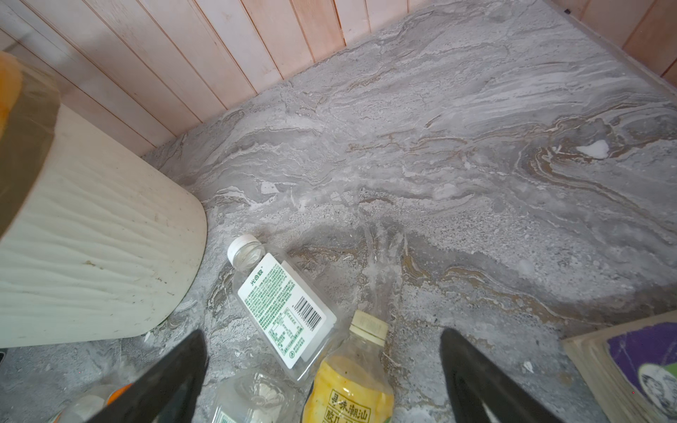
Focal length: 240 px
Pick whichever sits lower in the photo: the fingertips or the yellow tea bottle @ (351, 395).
the yellow tea bottle @ (351, 395)
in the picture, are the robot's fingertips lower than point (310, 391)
no
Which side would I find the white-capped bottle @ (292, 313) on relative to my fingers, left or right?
left
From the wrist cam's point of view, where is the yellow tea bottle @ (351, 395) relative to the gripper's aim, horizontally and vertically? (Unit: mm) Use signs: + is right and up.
22, -94
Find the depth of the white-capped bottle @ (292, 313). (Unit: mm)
220
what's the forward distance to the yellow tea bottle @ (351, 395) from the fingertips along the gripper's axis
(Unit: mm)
29
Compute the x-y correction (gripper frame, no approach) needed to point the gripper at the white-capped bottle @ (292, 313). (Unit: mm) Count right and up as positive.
-25, -94
